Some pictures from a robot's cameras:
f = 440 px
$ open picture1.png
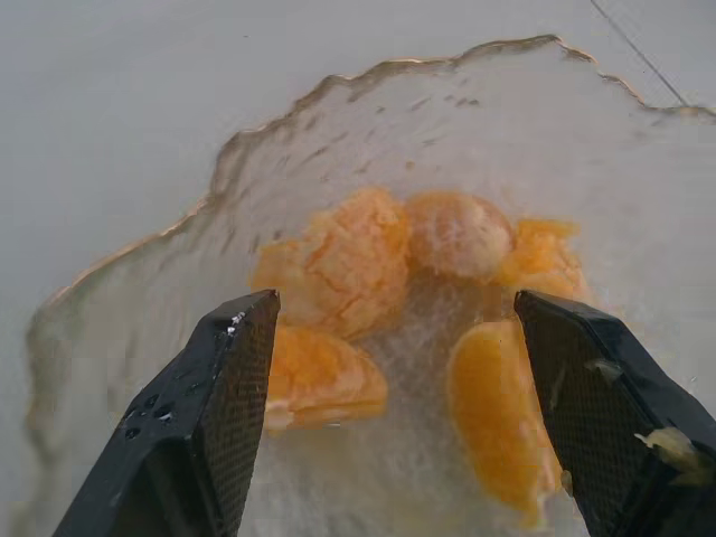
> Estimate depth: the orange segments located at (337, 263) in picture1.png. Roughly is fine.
Roughly 136 mm.
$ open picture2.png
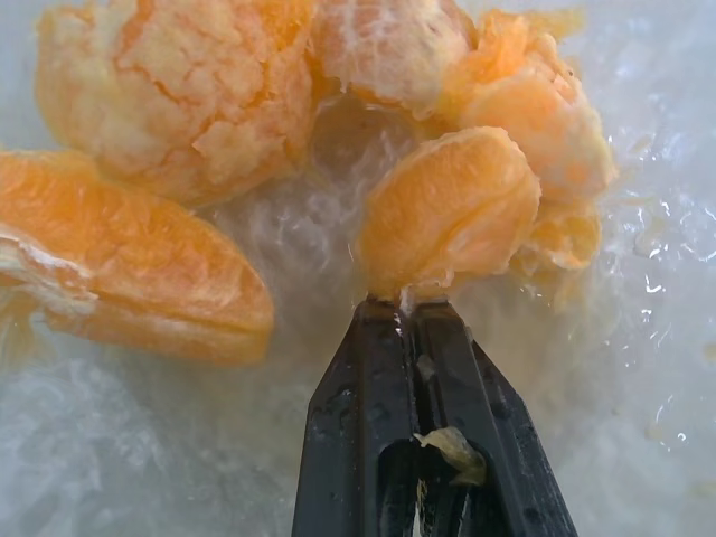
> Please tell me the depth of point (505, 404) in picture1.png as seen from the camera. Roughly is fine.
Roughly 130 mm.
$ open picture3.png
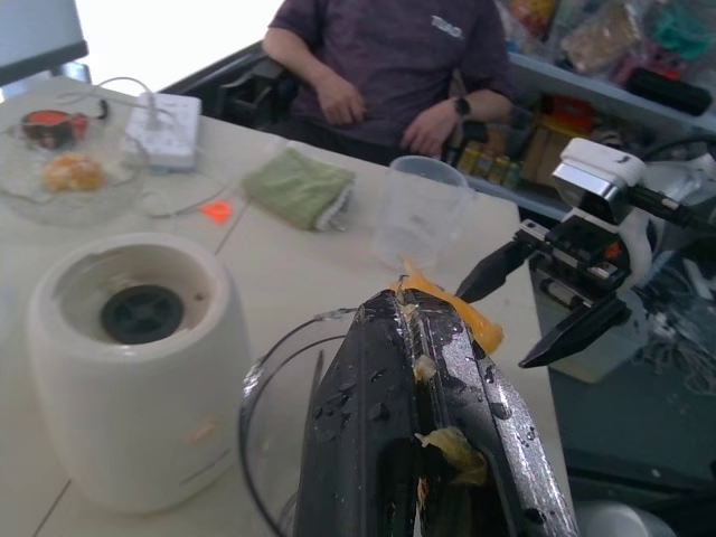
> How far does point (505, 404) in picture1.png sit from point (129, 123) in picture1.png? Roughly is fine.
Roughly 171 mm.
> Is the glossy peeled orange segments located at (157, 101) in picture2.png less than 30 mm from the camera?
No.
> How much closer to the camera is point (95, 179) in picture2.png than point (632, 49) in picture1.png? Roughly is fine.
140 mm.
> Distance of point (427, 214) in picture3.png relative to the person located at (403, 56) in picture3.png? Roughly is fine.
Roughly 677 mm.
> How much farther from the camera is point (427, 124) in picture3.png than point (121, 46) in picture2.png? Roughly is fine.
952 mm.
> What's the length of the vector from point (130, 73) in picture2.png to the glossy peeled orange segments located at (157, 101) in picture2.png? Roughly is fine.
Roughly 6 mm.
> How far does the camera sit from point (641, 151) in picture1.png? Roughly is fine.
Roughly 194 mm.
